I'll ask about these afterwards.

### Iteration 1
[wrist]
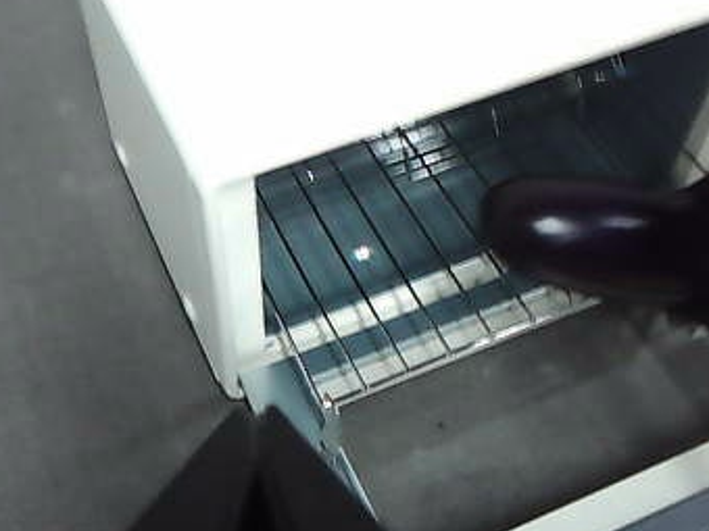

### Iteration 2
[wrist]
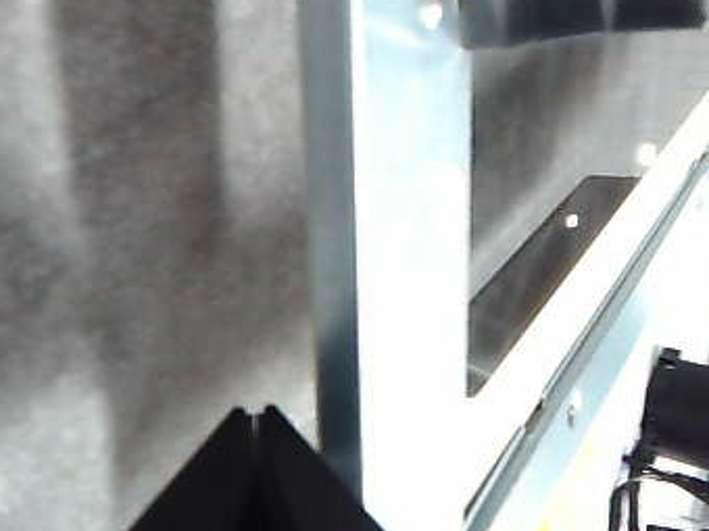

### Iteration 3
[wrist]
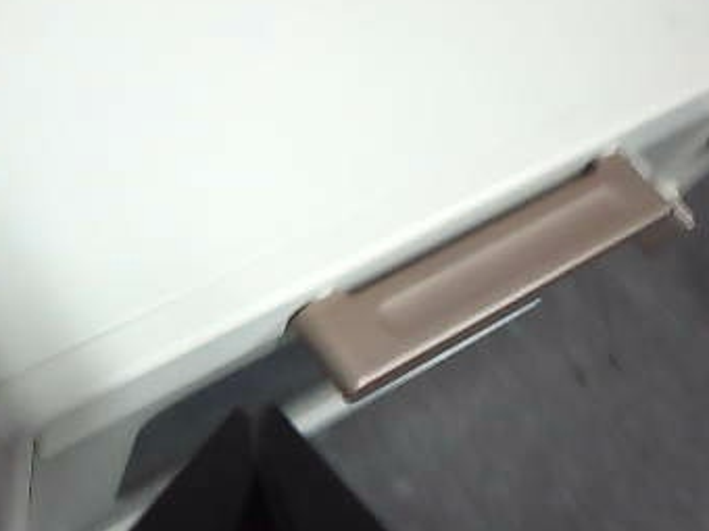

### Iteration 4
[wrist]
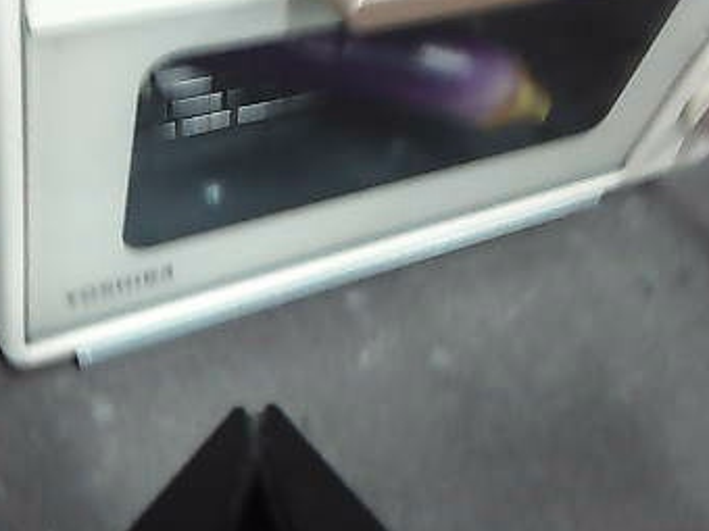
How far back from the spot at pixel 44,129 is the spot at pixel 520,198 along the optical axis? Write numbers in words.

nineteen centimetres

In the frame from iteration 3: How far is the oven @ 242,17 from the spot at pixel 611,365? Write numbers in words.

thirty-two centimetres

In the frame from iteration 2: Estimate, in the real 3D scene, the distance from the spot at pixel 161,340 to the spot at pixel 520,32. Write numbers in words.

seven centimetres

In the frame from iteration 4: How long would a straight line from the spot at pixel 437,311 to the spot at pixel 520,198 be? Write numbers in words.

six centimetres

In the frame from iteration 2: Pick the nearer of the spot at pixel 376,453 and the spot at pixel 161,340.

the spot at pixel 376,453

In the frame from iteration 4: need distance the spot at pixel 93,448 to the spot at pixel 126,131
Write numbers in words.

fourteen centimetres

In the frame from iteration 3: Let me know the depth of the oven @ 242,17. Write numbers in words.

twenty-eight centimetres

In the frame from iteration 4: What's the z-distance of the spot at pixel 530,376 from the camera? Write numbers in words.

forty-two centimetres

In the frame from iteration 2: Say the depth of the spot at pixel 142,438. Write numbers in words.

fifteen centimetres

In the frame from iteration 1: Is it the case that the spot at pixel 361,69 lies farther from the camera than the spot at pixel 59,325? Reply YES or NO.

NO

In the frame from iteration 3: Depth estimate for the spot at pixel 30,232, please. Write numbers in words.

twenty-two centimetres

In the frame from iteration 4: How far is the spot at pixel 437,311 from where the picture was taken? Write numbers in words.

forty-three centimetres

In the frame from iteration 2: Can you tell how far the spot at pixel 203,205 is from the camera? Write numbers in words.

fifteen centimetres

